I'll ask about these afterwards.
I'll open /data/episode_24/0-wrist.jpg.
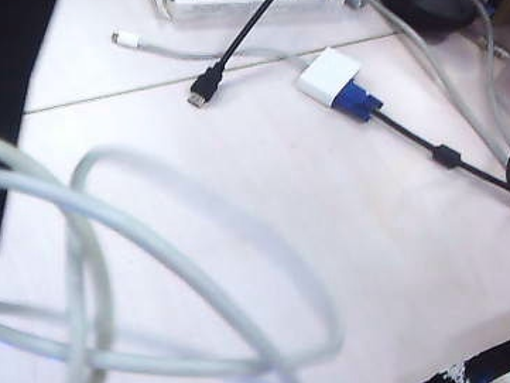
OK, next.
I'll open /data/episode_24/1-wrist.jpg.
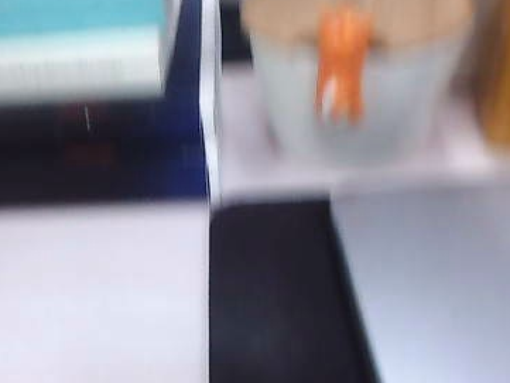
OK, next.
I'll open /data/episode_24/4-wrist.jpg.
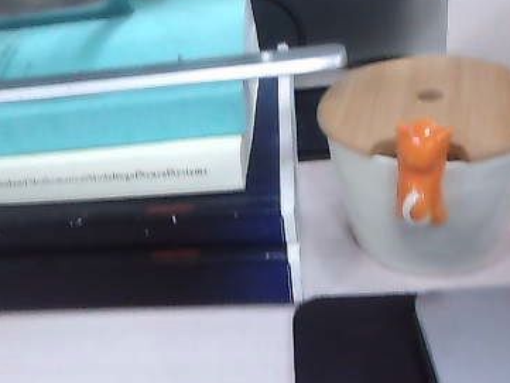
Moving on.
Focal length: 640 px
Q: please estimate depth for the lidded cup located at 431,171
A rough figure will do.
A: I'd say 273 mm.
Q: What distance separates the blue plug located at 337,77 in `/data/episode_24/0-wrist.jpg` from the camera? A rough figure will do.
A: 621 mm, roughly.
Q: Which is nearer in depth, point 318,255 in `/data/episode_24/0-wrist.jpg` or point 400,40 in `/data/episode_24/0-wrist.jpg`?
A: That would be point 318,255 in `/data/episode_24/0-wrist.jpg`.
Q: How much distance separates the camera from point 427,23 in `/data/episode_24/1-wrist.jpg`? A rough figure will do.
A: Somewhere near 287 mm.
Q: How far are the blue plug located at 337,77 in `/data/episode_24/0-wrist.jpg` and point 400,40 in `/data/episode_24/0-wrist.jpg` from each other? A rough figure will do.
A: About 118 mm.
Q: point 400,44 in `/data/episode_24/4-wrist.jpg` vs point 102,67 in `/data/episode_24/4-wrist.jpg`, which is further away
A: I think point 400,44 in `/data/episode_24/4-wrist.jpg`.
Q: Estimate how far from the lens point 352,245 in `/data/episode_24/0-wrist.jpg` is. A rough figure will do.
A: 536 mm from the camera.
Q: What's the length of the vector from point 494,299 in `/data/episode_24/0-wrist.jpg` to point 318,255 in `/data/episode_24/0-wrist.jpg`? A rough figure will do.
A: Straight line: 143 mm.
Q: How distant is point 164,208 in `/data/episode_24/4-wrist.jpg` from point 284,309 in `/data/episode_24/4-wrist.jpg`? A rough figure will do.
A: Roughly 78 mm.
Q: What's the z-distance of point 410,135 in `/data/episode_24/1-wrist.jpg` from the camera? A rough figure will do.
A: Approximately 316 mm.
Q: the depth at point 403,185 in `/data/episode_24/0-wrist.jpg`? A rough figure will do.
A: Estimated at 584 mm.
